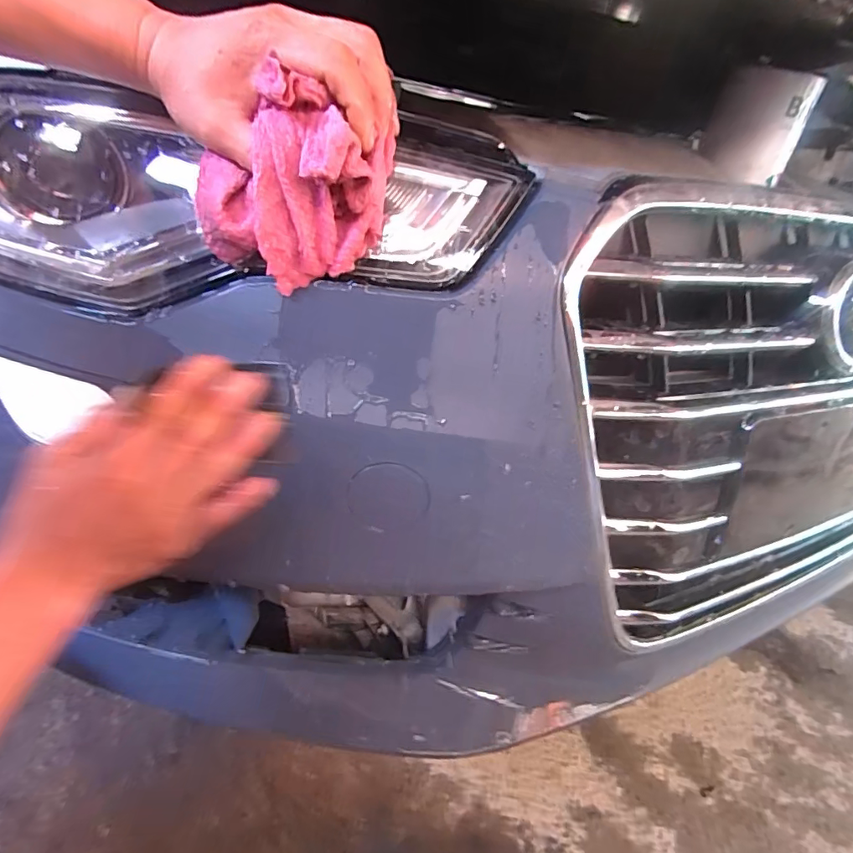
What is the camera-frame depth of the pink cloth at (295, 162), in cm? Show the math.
Edges: (321, 83), (212, 253)
True size across the view ≈ 12.9 cm
Size in pixels = √((321 − 212)² + (253 − 83)²) = 202 px
Focal length ≈ 490 px
Distance from the camera = focal length × true size ÷ size in pixels = 490 × 12.9 ÷ 202 = 31.3 cm
